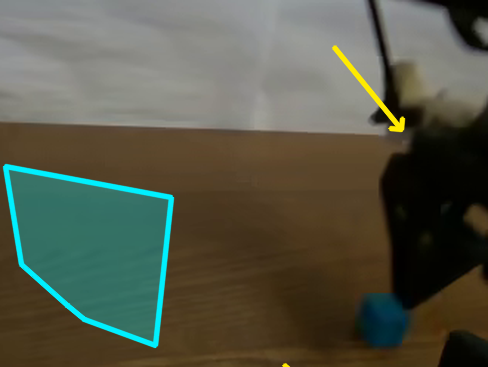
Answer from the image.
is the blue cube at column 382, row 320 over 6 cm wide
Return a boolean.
false
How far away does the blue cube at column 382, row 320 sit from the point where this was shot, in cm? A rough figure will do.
Approximately 35 cm.
